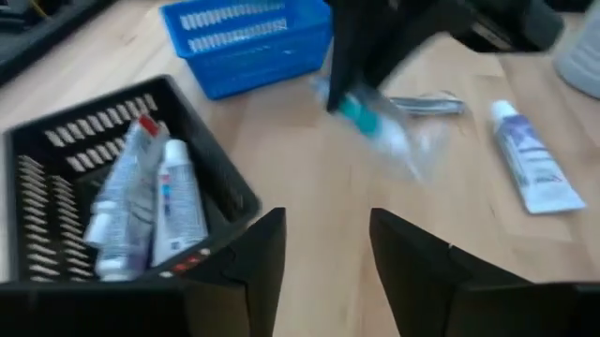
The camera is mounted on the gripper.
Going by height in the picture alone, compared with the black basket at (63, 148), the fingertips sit lower.
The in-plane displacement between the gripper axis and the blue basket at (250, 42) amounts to 5.6 centimeters to the left and 7.1 centimeters up.
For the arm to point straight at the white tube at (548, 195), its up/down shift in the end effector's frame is 3.1 centimeters down.
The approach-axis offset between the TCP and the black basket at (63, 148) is 11.2 centimeters.
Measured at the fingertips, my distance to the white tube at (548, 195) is 18.7 centimeters.
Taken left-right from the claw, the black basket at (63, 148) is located 18.3 centimeters to the left.
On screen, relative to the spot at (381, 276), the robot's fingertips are higher.
